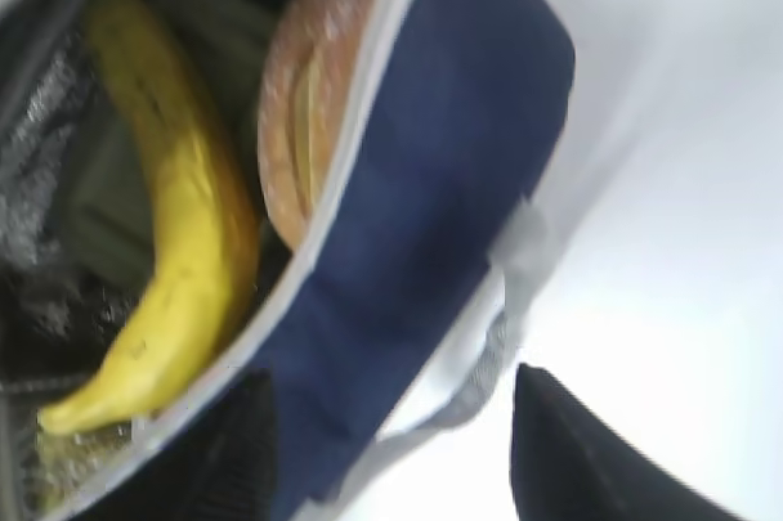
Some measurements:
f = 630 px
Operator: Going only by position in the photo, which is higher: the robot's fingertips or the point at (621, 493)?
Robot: The robot's fingertips.
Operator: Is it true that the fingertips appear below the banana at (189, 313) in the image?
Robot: Yes.
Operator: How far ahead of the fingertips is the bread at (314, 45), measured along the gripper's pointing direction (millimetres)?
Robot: 132
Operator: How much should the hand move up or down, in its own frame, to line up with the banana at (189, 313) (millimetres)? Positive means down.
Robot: 32
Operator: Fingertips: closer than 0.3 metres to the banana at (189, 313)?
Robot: Yes.
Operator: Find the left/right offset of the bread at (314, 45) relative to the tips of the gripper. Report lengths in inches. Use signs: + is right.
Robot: -0.9
